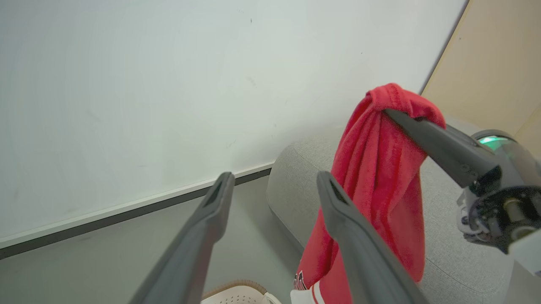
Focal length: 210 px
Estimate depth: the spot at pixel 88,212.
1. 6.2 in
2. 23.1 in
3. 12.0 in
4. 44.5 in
2.
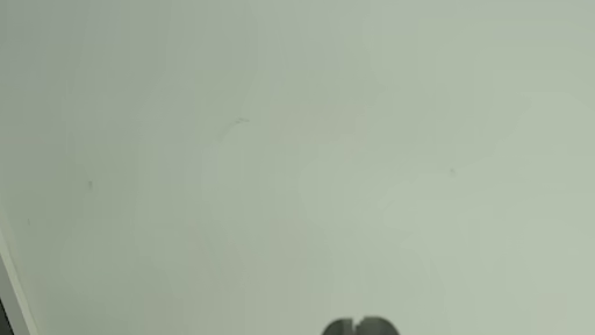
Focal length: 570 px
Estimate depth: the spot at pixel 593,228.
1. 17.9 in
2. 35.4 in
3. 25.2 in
3.
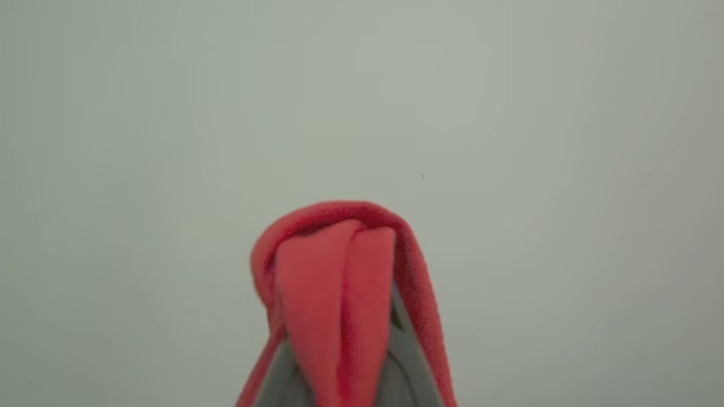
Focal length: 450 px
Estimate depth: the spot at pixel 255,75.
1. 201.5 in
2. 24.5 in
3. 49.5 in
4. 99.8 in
2.
